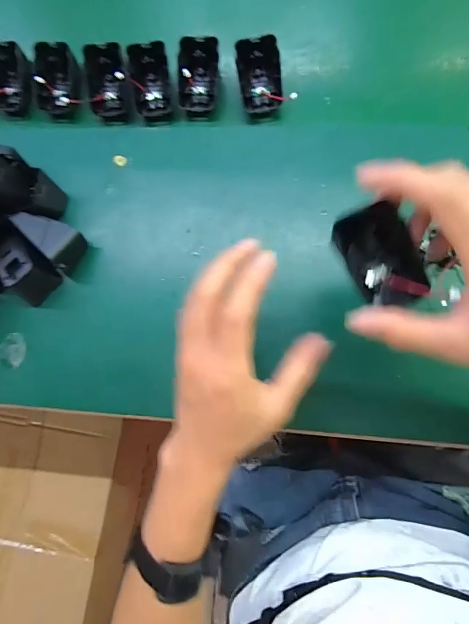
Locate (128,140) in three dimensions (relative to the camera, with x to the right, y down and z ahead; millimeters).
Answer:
(-116, -188, 392)

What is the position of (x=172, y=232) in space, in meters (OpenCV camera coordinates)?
(-0.062, -0.080, 0.361)

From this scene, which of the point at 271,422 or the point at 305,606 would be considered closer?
the point at 271,422

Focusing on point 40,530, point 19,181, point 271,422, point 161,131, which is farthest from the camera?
point 40,530

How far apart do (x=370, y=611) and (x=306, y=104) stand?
1.564ft

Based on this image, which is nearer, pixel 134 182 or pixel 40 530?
pixel 134 182

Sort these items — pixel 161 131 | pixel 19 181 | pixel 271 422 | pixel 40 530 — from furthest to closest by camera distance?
1. pixel 40 530
2. pixel 161 131
3. pixel 19 181
4. pixel 271 422

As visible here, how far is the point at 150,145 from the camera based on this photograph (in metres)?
0.389

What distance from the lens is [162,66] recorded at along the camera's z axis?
1.235ft

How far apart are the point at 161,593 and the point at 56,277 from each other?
11.27 inches

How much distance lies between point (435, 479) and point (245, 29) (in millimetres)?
883

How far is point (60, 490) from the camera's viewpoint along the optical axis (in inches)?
26.21

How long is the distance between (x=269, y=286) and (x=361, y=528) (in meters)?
0.260

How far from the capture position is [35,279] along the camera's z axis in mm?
364

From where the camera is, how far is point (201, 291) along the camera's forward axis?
0.236 meters

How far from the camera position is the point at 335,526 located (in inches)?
15.49

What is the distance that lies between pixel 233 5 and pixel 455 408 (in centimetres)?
83.4

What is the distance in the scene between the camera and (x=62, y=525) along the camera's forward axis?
0.646 metres

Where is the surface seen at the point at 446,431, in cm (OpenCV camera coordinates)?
(19.3, 10.8, 34.0)

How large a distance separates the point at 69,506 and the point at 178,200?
58.8 cm

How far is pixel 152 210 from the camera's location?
1.201 feet

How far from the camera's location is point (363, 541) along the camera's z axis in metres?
0.368

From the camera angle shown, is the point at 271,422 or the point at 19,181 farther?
the point at 19,181
